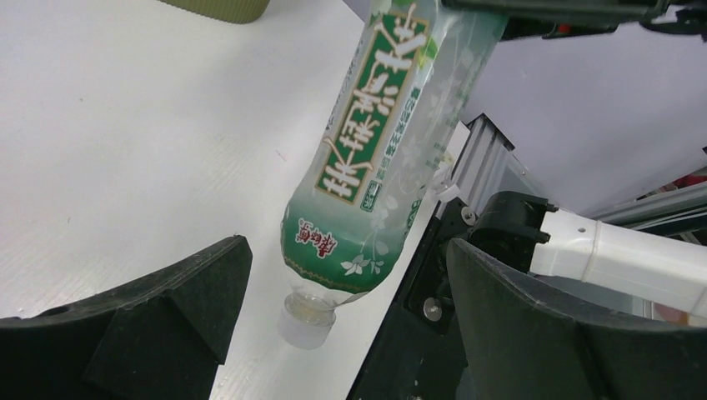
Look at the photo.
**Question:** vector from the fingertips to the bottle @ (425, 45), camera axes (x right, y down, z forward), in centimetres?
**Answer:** (3.3, -8.2, -0.1)

